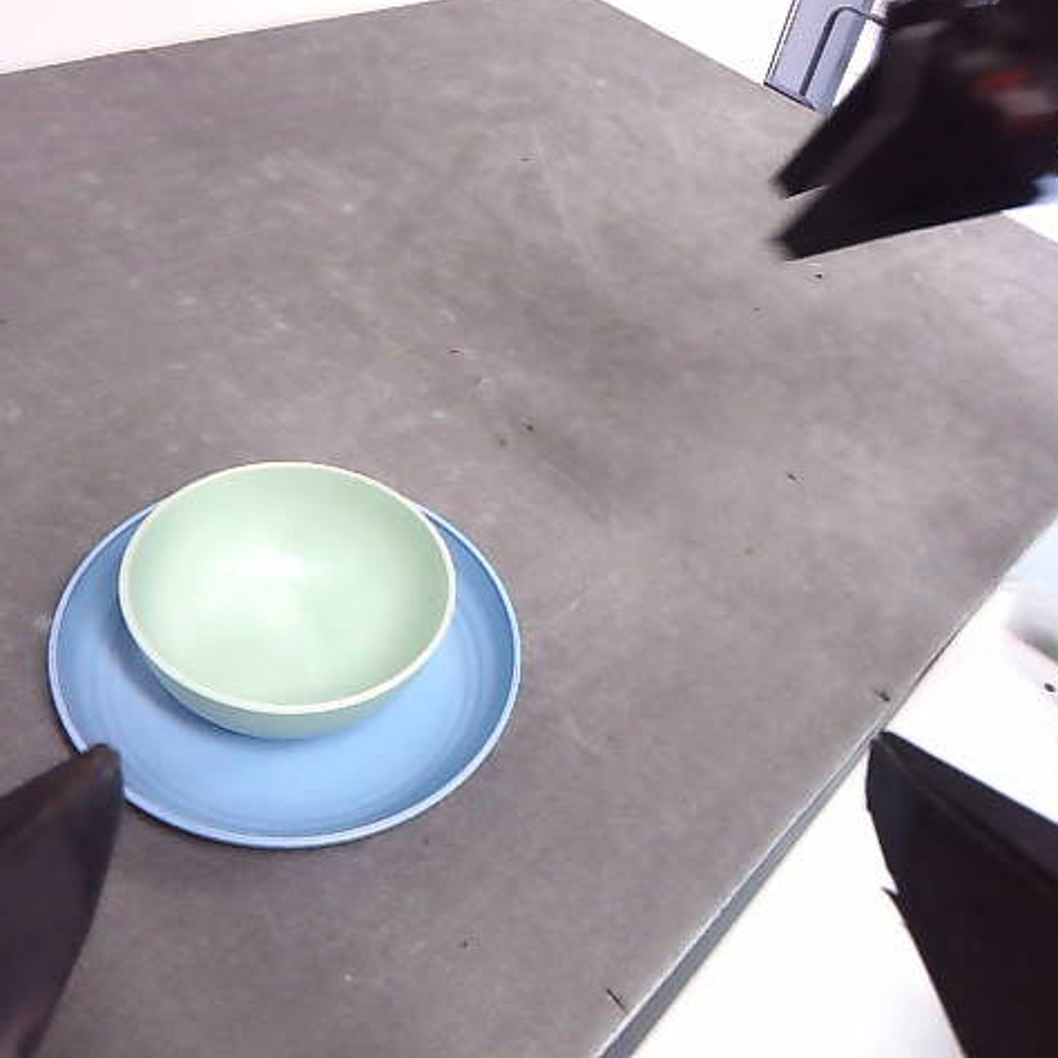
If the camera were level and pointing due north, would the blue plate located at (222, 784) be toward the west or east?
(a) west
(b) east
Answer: (a)
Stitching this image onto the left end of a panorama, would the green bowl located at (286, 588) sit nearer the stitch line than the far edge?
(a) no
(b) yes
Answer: (a)
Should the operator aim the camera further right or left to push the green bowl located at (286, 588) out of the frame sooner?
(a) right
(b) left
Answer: (a)
